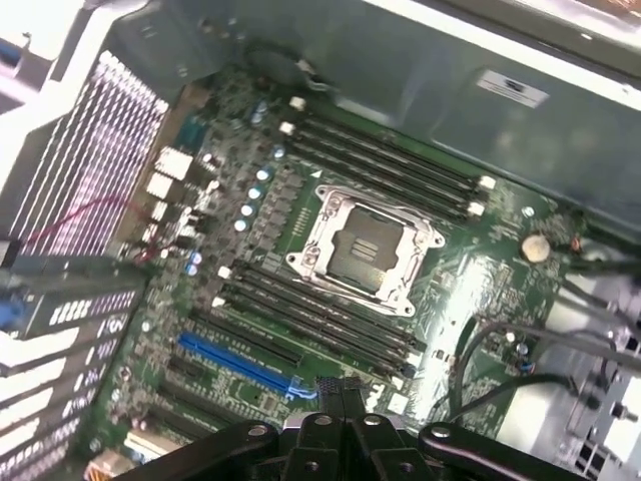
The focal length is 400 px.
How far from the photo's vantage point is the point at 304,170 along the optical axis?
302mm

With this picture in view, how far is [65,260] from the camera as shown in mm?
234

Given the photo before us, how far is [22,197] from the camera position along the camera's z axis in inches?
7.12

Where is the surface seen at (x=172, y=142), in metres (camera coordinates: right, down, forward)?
(-0.109, -0.076, 0.291)

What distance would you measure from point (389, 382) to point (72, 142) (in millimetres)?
251

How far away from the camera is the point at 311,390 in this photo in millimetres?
294

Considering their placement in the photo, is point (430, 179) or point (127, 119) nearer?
point (127, 119)

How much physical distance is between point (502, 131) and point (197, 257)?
8.75 inches

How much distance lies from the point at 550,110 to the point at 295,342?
0.218m

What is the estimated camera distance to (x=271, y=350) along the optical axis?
0.951ft

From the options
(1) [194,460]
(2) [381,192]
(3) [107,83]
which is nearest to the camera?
(1) [194,460]

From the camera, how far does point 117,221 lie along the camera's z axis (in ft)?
0.885

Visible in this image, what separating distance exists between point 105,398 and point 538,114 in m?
0.351

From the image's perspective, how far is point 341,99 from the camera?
29.1 centimetres

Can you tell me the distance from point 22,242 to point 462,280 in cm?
27.1

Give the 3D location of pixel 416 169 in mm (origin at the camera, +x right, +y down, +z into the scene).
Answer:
(72, -56, 294)

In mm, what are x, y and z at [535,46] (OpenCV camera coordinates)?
(82, -76, 149)

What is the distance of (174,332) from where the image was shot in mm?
304

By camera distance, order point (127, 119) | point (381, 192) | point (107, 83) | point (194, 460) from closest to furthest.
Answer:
point (194, 460) → point (107, 83) → point (127, 119) → point (381, 192)

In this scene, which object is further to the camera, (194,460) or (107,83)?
(107,83)

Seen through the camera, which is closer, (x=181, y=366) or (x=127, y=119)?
(x=127, y=119)

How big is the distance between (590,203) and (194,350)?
0.307 meters

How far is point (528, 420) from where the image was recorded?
0.984ft
